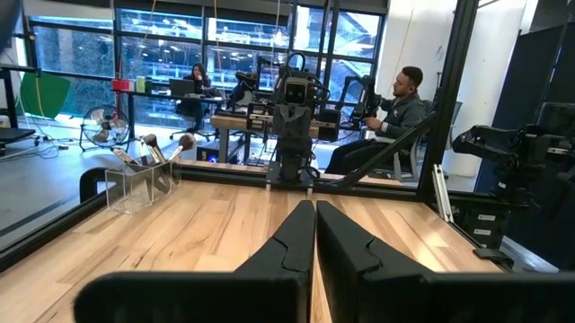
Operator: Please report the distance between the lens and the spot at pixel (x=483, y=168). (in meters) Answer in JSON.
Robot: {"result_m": 2.857}
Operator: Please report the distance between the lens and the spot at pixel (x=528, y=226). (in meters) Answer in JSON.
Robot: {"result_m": 2.279}
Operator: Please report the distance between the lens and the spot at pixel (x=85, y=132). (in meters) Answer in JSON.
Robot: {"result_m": 3.787}
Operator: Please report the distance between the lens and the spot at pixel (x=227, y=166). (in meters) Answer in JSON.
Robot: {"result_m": 0.897}
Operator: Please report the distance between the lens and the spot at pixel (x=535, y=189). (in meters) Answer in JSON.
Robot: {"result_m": 0.766}
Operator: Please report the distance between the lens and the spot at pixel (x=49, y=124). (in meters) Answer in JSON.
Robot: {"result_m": 3.937}
